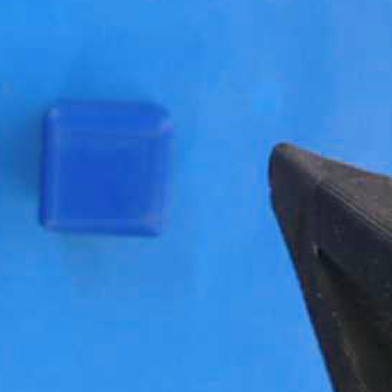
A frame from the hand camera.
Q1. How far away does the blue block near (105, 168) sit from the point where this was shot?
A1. 28.2cm

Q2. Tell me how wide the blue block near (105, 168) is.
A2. 4.1cm

